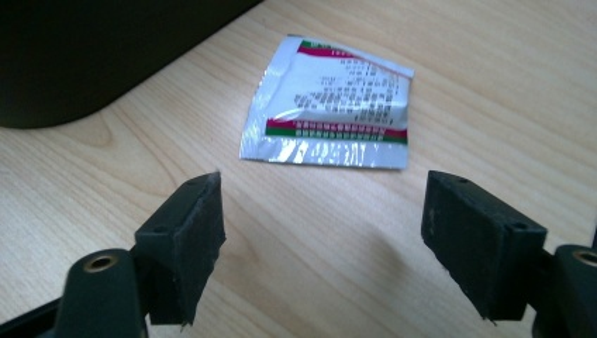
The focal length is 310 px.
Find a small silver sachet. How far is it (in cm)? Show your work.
Position in the image: (331, 106)
Endpoints: (254, 97), (407, 107)
Span in the image = √((407 − 254)² + (107 − 97)²) = 153 px
Real span ≈ 6.6 cm
Distance = focal length × real span / span in the image = 310 × 6.6 / 153 = 13.4 cm
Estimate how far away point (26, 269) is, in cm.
10.7
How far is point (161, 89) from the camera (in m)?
0.147
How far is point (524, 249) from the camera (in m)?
0.062
